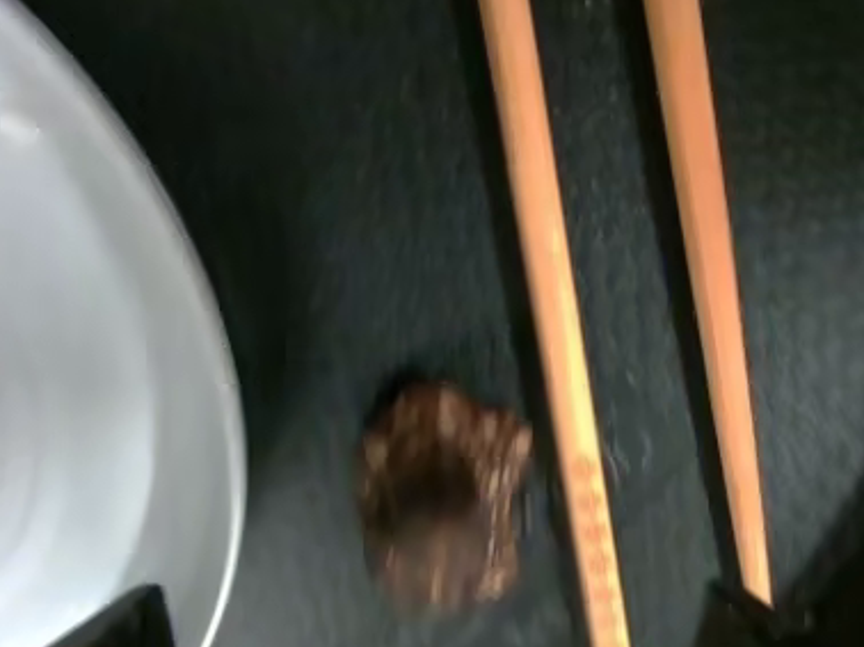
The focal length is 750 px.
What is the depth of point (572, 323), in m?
0.132
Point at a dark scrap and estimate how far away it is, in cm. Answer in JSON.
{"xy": [444, 499], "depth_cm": 14.0}
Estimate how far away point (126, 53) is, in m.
0.119
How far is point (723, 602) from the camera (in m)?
0.088
